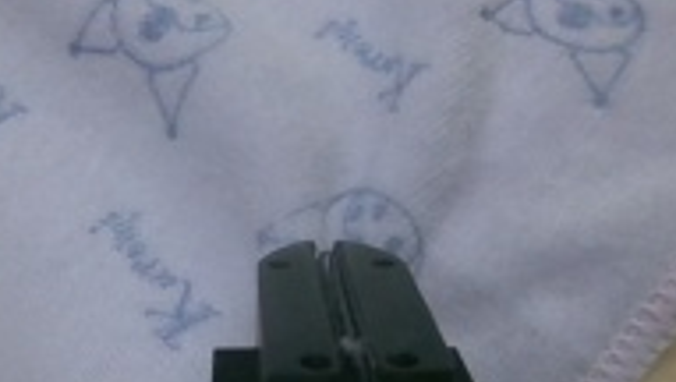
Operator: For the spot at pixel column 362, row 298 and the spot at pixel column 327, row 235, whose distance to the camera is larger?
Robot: the spot at pixel column 327, row 235
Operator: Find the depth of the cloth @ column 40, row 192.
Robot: 124 mm
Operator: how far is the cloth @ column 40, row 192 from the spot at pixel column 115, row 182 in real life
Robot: 13 mm
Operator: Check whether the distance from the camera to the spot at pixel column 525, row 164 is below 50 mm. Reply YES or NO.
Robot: NO
